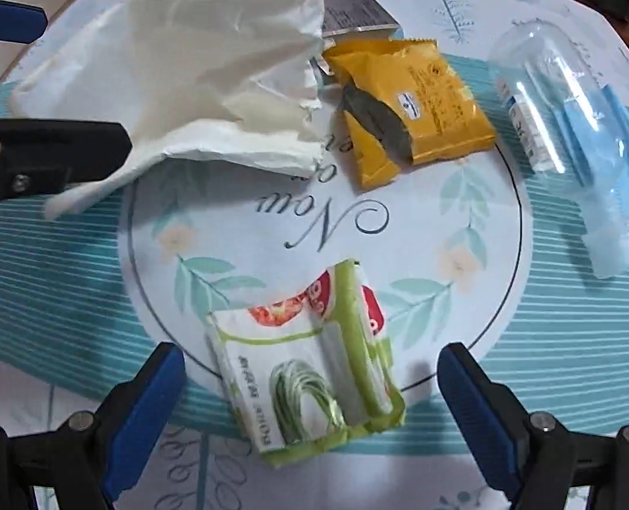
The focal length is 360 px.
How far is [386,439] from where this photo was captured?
120mm

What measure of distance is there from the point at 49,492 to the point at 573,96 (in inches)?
12.21

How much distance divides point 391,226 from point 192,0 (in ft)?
0.42

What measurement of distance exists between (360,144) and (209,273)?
86mm

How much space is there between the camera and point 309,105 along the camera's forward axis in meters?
0.16

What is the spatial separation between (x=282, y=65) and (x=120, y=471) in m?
0.16

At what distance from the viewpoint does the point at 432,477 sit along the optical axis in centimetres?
11.3

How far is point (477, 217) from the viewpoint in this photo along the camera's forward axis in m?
0.15

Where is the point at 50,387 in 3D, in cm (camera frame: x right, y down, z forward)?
(-12.4, 6.3, 12.8)

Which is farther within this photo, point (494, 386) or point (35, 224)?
point (35, 224)

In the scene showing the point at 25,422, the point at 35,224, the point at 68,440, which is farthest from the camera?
the point at 35,224

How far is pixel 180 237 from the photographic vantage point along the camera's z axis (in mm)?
155

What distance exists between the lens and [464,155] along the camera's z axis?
6.56 inches

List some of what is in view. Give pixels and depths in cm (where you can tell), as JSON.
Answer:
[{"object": "green-and-white wrapper", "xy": [315, 377], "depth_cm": 12.6}, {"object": "blue face mask", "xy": [628, 147]}]

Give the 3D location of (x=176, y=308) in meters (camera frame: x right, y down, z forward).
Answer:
(-0.058, 0.023, 0.142)

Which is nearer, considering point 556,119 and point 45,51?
point 556,119

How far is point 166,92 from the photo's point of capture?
0.432 feet

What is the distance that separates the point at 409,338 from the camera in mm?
135
